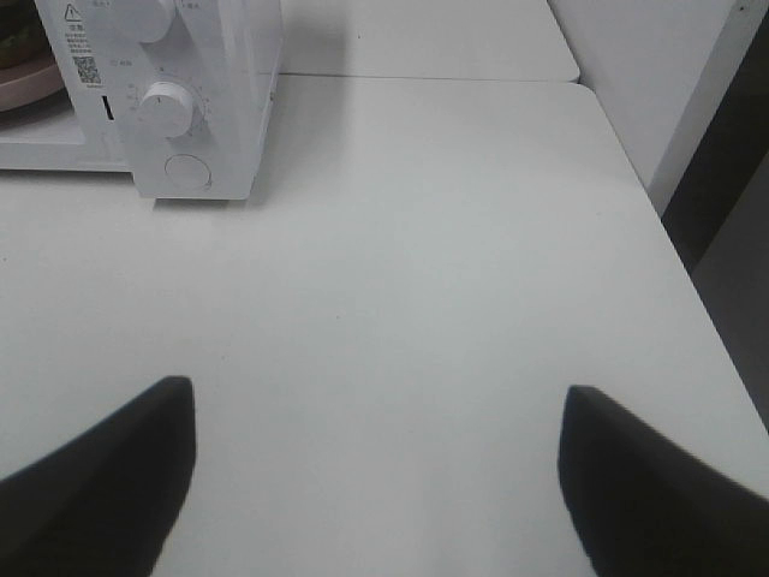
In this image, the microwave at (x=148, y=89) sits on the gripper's left.
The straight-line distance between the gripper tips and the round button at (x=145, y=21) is 36 centimetres.
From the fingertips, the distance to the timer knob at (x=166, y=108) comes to 38 centimetres.
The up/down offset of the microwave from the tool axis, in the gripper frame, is 4 centimetres up.
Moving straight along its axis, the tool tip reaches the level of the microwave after 36 centimetres.
